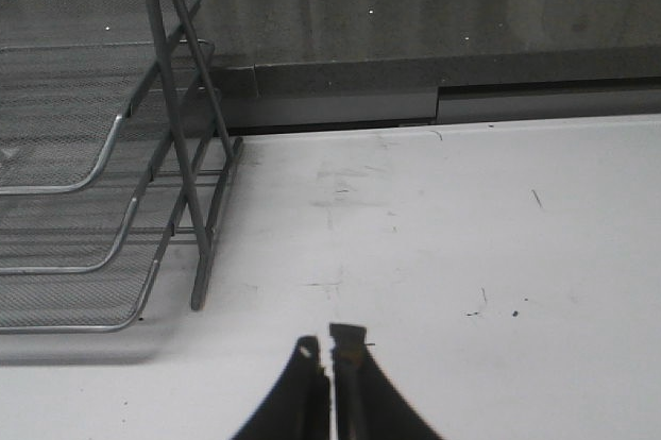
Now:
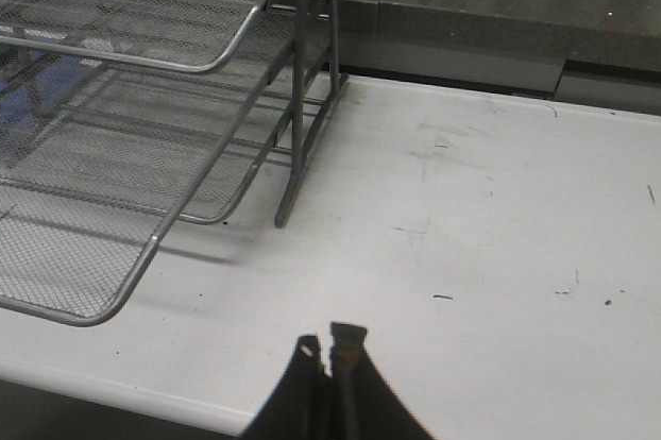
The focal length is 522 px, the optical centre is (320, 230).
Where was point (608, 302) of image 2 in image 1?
[515, 313]
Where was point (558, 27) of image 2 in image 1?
[423, 60]
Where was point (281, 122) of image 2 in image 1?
[176, 209]
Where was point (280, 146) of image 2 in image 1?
[183, 227]
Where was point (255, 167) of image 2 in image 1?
[156, 262]
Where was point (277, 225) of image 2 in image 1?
[195, 309]
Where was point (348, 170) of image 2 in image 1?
[256, 234]
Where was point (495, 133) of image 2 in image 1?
[389, 167]
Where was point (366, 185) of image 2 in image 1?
[276, 246]
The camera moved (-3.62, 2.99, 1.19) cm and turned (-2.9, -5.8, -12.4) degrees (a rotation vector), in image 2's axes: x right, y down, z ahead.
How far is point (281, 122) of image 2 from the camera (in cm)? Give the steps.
Match in image 1: (176, 209)
Lens distortion: small
Without the rotation = (176, 209) rotated by (2.9, 5.8, 12.4) degrees = (241, 159)
Parallax in x = 241 − 281 = -40 px
Pixels from centre = 241 − 320 = -79 px
Depth = (focal length × move right − pixels from centre × move ahead) ÷ parallax = (522 × (-3.62) − (-79) × 1.19) ÷ (-40) = (-1889.64 − (-94.01)) ÷ (-40) = -1795.63 ÷ (-40) = 44.9 cm
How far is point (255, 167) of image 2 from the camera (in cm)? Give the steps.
Match in image 1: (156, 262)
Lens distortion: small
Without the rotation = (156, 262) rotated by (2.9, 5.8, 12.4) degrees = (212, 206)
Parallax in x = 212 − 255 = -43 px
Pixels from centre = 212 − 320 = -108 px
Depth = (focal length × move right − pixels from centre × move ahead) ÷ parallax = (522 × (-3.62) − (-108) × 1.19) ÷ (-43) = (-1889.64 − (-128.52)) ÷ (-43) = -1761.12 ÷ (-43) = 41.0 cm
